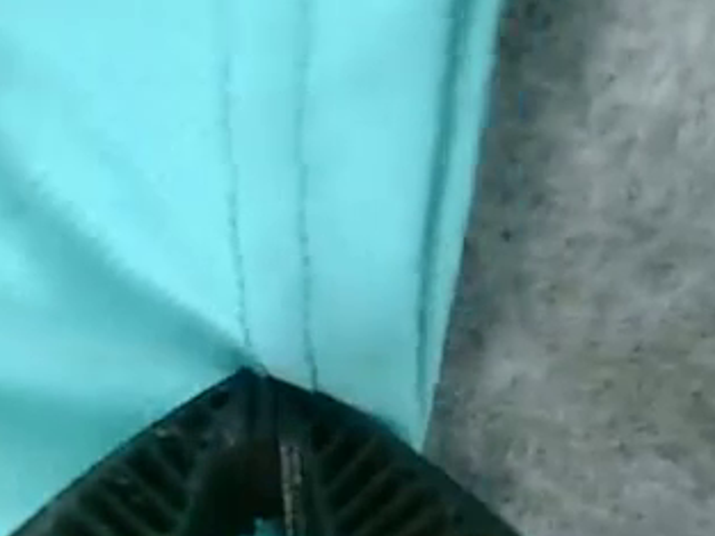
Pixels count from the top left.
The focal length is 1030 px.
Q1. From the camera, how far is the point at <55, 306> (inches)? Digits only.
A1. 5.1

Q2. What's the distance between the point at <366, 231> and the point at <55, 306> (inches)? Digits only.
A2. 1.6

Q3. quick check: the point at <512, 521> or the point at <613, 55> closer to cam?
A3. point at <613, 55>

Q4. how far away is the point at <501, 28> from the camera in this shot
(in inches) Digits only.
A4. 4.4

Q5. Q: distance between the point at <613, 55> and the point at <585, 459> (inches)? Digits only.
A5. 2.0

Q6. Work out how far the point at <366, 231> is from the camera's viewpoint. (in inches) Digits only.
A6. 4.8

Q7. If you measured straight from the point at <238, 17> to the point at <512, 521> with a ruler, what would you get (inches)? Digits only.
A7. 2.9

